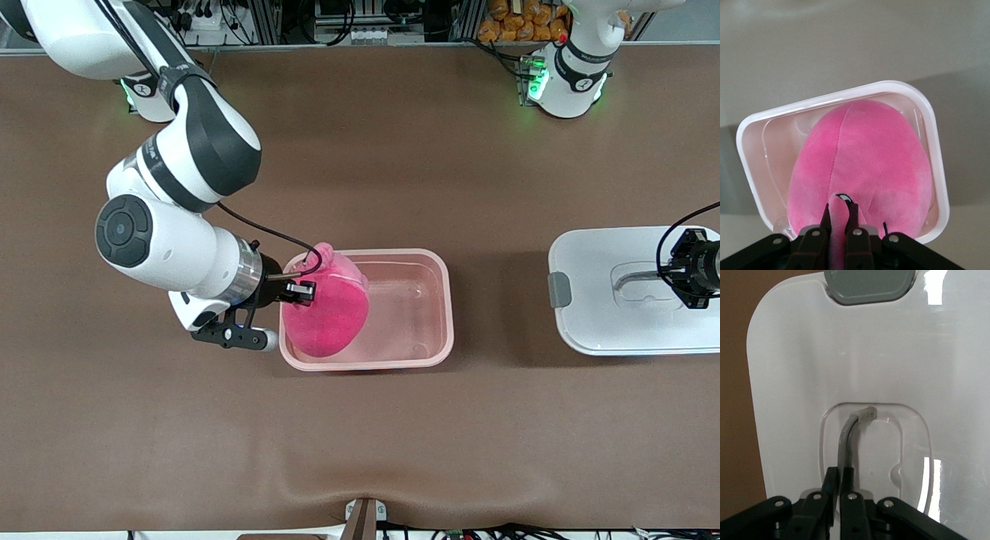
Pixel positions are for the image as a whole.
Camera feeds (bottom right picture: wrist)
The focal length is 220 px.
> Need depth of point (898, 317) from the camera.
22.8 cm
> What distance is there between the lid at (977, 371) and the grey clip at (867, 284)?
14.0 cm
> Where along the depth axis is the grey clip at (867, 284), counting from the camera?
22.2 cm
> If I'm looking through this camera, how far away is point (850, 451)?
17.3 cm
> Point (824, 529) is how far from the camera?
11.1 cm
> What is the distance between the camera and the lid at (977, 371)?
21.1 cm
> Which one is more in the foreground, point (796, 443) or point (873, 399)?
point (873, 399)
